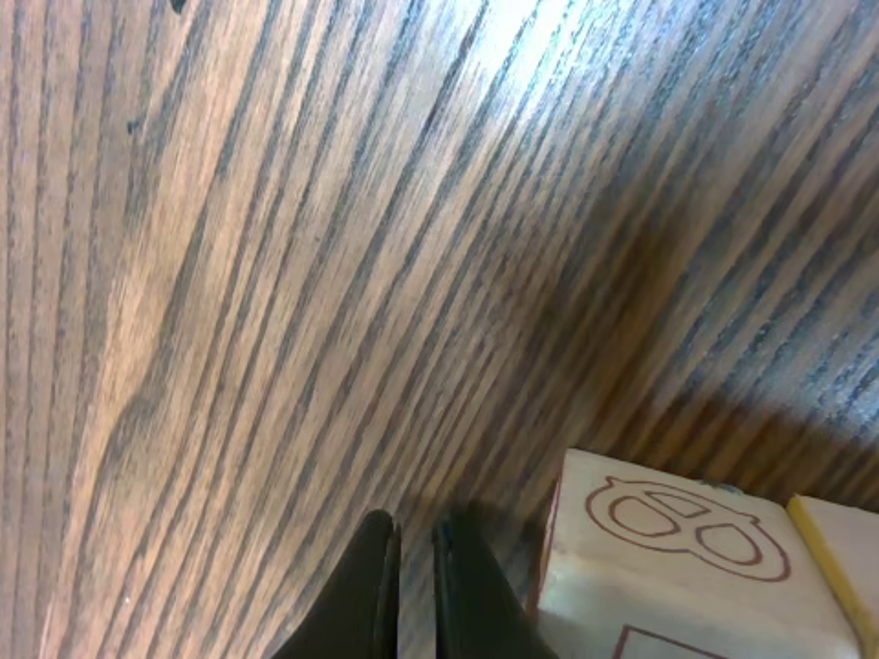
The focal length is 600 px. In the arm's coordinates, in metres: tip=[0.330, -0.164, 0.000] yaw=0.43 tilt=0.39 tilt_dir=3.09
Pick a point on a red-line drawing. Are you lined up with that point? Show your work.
Red-line drawing: at (693, 513)
Spot straight below the gripper: (422, 515)
Offset right in the picture ≈ 0.040 m
Offset up in the picture ≈ 0.015 m
Picture right, in the arm's axes = (cos(yaw), sin(yaw)) = (cos(0.43), sin(0.43)) = (0.909, 0.417)
Picture up, in the arm's axes = (-sin(yaw), cos(yaw)) = (-0.417, 0.909)
Move = offset right * picture right + offset up * picture up = 0.040 * (0.909, 0.417) + 0.015 * (-0.417, 0.909) = (0.030, 0.030) m
Target = tip + move = (0.330, -0.164) + (0.030, 0.030) = (0.360, -0.134) m
Distance to move = sqrt(0.030^2 + 0.030^2) = 0.042 m
Lined up (within 0.02 m)? 0.042 >= 0.02, so no
